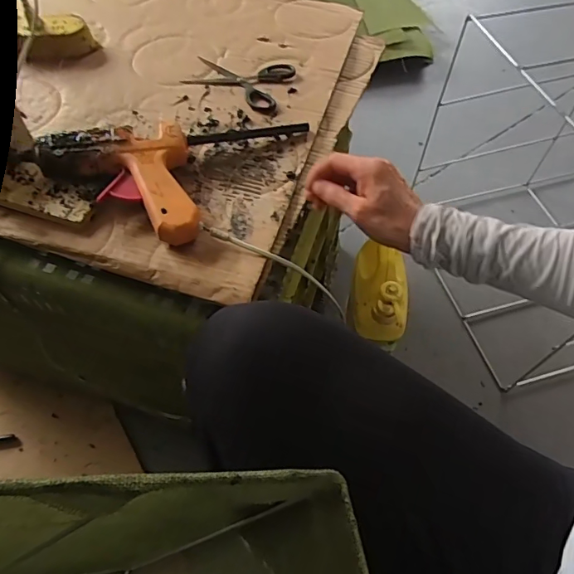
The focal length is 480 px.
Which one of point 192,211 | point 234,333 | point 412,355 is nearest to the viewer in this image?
point 234,333

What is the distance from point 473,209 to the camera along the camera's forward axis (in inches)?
38.75

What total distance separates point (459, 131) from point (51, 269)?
99.5 centimetres

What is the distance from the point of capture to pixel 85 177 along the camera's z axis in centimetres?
52.5

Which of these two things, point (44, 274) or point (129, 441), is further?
point (129, 441)

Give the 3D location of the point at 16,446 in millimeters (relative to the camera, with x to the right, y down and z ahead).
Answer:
(-409, 241, 721)

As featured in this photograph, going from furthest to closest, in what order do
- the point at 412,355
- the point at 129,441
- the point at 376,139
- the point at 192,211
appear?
the point at 376,139, the point at 412,355, the point at 129,441, the point at 192,211

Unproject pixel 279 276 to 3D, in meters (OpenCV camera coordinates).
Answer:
(-0.009, -0.011, 0.521)

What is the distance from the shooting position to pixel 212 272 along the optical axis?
18.71 inches

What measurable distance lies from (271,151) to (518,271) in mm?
314

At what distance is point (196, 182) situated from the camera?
547 mm

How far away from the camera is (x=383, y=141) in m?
1.153

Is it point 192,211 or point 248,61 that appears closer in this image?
point 192,211

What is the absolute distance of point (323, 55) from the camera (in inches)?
26.53

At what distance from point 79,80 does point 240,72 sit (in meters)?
0.218

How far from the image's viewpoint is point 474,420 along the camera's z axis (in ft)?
1.263

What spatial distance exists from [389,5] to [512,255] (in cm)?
124.7

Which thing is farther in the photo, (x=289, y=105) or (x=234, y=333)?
(x=289, y=105)

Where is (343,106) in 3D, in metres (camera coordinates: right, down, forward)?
(0.075, -0.238, 0.630)

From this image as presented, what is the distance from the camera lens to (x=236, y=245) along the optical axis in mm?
490

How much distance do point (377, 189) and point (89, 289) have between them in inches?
12.42

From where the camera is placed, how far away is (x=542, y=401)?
76.9 centimetres

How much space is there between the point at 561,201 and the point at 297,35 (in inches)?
25.64
